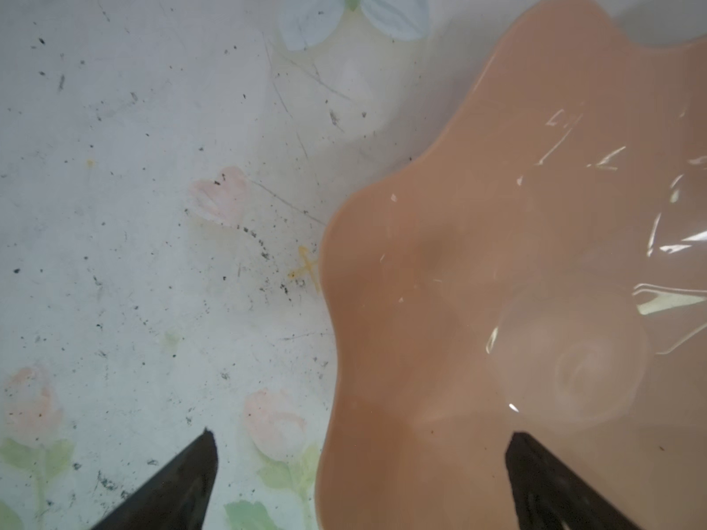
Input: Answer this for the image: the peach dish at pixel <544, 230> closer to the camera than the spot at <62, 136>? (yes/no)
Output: Yes.
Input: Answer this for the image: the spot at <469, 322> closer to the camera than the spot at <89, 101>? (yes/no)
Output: Yes.
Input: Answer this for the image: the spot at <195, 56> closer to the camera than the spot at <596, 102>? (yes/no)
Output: No.
